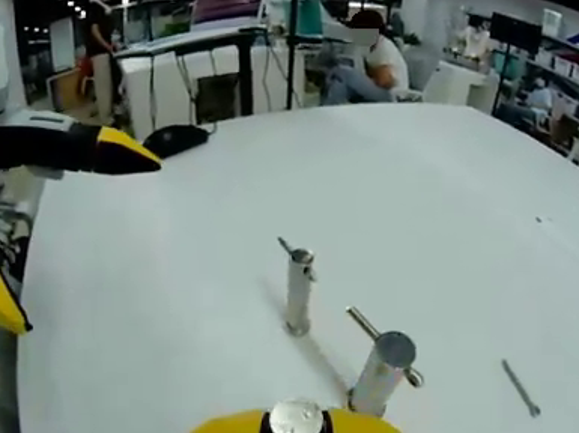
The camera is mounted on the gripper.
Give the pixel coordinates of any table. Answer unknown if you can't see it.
(x=394, y=220)
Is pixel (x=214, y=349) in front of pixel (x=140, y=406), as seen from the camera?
No
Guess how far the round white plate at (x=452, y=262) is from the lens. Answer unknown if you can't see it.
unknown
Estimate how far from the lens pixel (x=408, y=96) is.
208.1 cm
